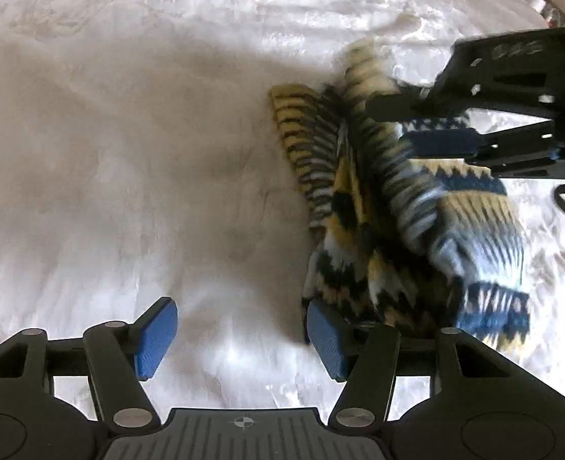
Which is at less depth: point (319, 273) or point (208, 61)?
point (319, 273)
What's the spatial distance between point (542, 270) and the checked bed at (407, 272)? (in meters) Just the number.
not found
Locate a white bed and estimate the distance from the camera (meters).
(96, 136), 0.219 metres
